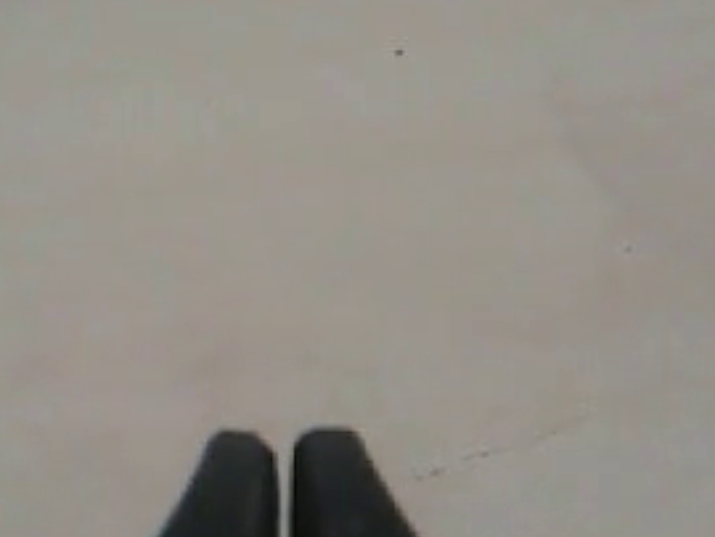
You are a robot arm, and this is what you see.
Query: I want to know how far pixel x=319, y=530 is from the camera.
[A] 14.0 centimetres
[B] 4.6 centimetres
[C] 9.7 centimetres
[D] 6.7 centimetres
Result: [C] 9.7 centimetres
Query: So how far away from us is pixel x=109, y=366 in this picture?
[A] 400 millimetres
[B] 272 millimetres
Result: [A] 400 millimetres
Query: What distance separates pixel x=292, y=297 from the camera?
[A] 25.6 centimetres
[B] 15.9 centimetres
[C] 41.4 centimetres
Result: [C] 41.4 centimetres
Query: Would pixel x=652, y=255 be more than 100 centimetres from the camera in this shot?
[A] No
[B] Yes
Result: [A] No
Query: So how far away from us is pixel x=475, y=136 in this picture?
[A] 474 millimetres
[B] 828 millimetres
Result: [A] 474 millimetres
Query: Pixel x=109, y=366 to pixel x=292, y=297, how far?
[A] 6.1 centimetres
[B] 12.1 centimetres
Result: [A] 6.1 centimetres
